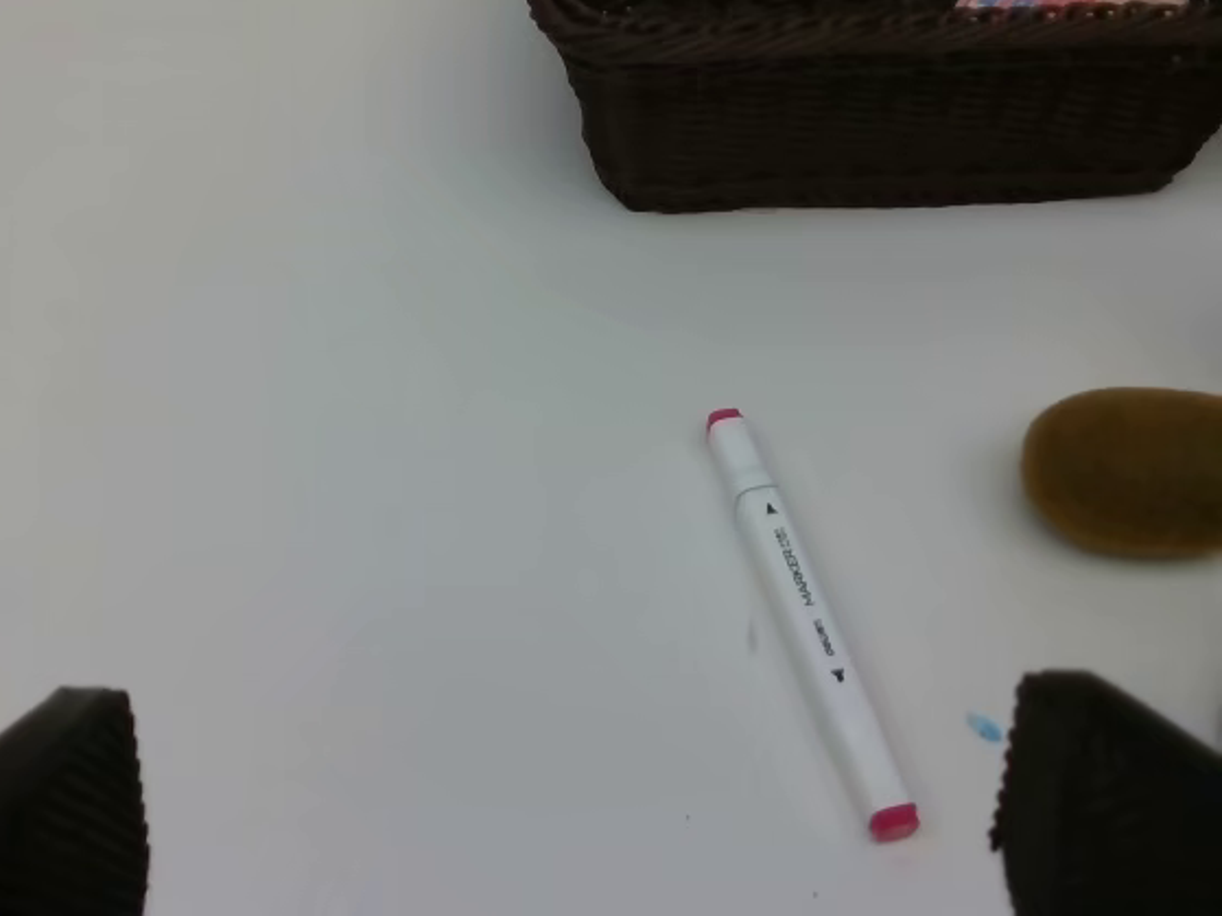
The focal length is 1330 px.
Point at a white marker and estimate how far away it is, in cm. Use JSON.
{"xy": [807, 621], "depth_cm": 40.4}
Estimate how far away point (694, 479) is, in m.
0.458
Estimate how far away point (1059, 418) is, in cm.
43.7
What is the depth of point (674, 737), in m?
0.393
